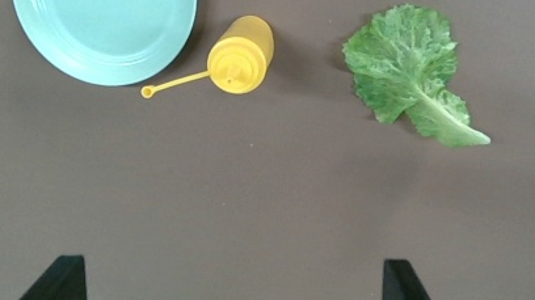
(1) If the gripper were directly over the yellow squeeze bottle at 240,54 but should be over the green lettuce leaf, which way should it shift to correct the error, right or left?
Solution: Right.
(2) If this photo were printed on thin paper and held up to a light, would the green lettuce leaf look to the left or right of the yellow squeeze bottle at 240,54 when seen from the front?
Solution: Right.
